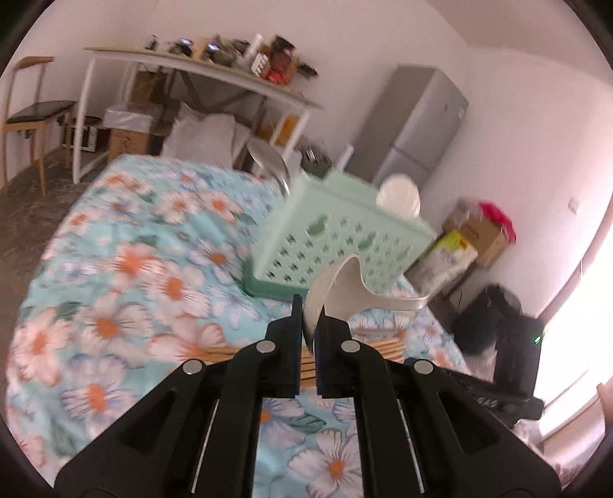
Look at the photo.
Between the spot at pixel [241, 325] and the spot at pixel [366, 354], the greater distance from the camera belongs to the spot at pixel [241, 325].
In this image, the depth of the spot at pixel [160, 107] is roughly 100.3 centimetres.
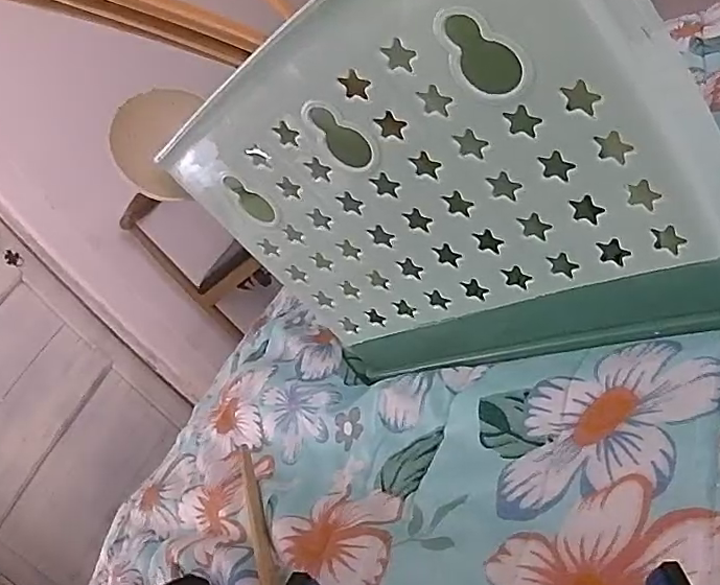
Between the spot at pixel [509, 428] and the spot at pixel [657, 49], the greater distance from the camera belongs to the spot at pixel [509, 428].
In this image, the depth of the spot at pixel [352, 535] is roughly 19.8 centimetres.
